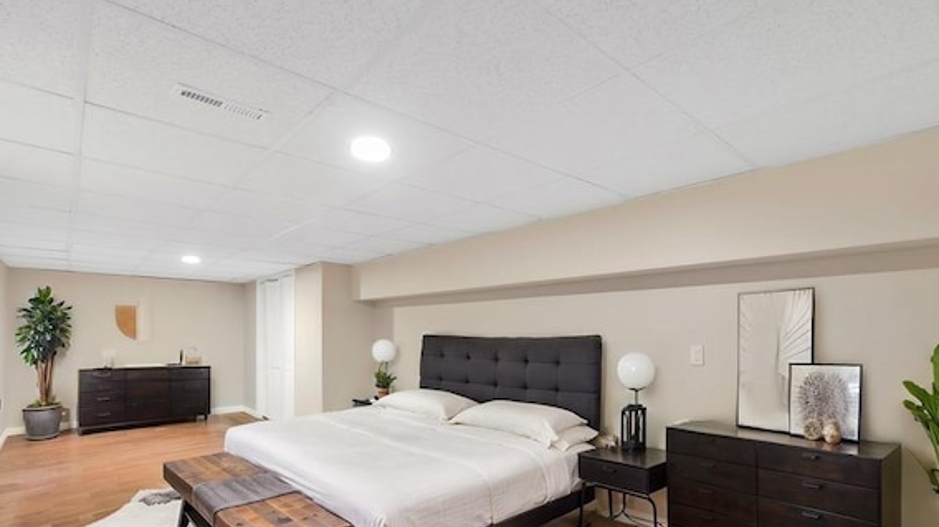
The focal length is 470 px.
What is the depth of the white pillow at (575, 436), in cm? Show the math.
Edges: (552, 448), (598, 431)
True span ~ 33.8 cm
Span in the image = sqrt((598 - 552)**2 + (448 - 431)**2) = 49 px
Distance from the camera = focal length * true span / span in the image = 470 * 33.8 / 49 = 324.2 cm
